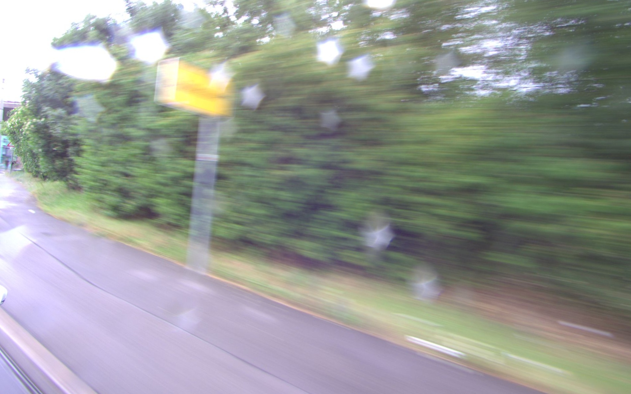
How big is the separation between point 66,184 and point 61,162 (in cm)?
178

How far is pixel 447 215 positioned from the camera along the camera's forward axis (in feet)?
14.5

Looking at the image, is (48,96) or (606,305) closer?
(606,305)

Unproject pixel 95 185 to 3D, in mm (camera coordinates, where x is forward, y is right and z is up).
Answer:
(8637, -5748, 289)

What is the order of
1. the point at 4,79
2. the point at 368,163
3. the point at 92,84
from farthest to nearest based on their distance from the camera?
the point at 4,79 > the point at 92,84 > the point at 368,163

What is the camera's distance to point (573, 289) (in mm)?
4086

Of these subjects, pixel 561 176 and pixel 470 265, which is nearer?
pixel 561 176

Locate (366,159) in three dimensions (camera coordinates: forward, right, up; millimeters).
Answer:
(4754, 739, 521)

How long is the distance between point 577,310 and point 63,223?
1064 centimetres

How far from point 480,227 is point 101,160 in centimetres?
830

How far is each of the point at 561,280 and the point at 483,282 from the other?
37.8 inches

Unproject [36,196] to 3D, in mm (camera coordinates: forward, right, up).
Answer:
(13796, -11695, 14)

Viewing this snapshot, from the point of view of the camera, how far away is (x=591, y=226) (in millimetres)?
3528

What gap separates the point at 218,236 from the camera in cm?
601

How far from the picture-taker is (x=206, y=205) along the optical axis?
6.29 meters

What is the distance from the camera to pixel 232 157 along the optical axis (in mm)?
5463

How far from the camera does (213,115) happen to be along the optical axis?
5009 millimetres

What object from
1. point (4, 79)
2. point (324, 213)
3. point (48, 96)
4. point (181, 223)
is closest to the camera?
point (324, 213)

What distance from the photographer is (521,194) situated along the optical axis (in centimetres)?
406

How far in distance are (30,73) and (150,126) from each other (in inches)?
382

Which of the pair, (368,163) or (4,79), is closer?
(368,163)

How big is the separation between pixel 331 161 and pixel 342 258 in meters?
1.52

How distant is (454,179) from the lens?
4.22m
